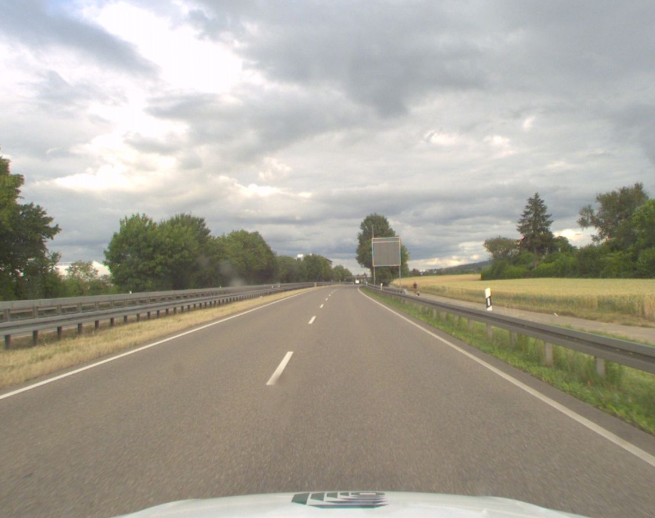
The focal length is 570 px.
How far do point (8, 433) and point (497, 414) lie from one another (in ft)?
16.7

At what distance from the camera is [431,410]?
6.40m

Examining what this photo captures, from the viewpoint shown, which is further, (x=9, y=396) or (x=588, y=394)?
(x=9, y=396)

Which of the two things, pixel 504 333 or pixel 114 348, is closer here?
pixel 114 348

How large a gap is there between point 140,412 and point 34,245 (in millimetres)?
32281

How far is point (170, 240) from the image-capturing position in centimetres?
6357

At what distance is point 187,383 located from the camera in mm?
8362

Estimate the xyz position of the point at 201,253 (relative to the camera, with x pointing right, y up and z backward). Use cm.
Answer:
(-1673, 62, -7524)

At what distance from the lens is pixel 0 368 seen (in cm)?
984

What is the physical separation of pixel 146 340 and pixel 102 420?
9.02 m

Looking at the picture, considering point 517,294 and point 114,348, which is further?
point 517,294

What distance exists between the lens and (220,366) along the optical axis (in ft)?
32.9

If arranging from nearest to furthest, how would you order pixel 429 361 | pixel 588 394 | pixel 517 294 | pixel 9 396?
pixel 588 394 → pixel 9 396 → pixel 429 361 → pixel 517 294

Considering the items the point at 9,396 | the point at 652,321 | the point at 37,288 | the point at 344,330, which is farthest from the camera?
the point at 37,288

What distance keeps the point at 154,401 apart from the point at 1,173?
33.3m

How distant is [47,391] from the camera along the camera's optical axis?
7.84m

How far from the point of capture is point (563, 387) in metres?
7.76

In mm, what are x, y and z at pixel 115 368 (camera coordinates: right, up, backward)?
(-3712, -1897, -9890)

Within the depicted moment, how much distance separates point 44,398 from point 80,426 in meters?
1.84

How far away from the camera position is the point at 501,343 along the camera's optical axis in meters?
12.5

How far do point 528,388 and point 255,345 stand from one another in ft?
23.7

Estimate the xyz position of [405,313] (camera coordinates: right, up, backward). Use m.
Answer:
(3.34, -2.36, -24.75)

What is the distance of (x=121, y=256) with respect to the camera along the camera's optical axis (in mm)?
63782
